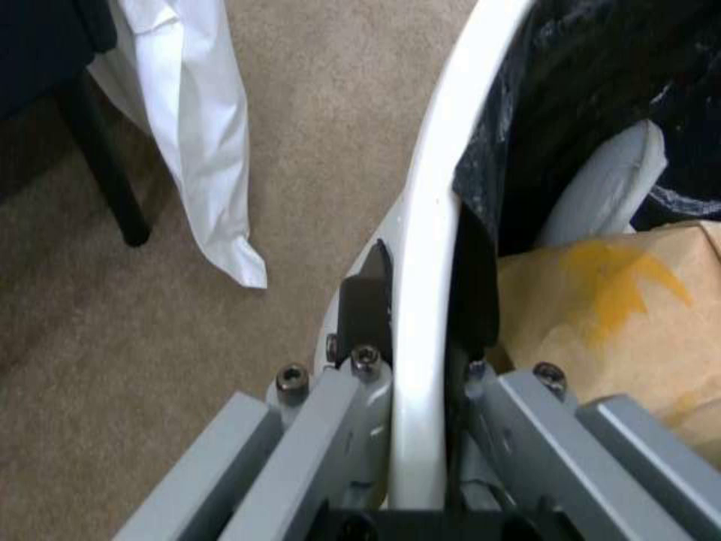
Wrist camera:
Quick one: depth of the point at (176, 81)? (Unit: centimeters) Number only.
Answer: 27.9
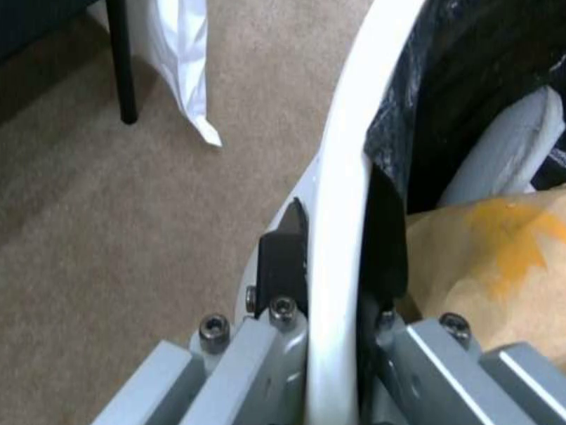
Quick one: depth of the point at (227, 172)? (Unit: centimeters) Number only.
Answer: 56.5
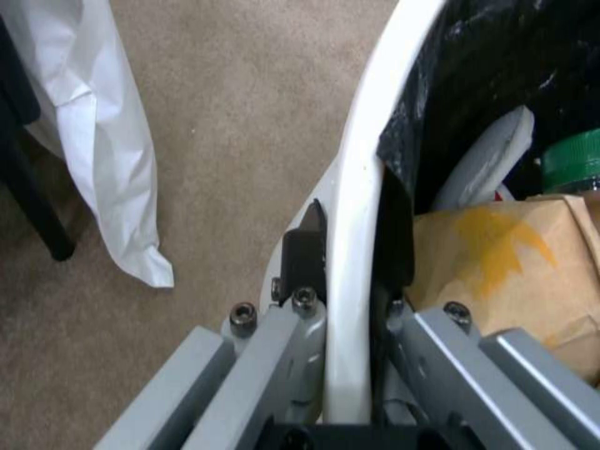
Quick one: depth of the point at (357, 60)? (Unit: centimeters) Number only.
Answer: 74.5
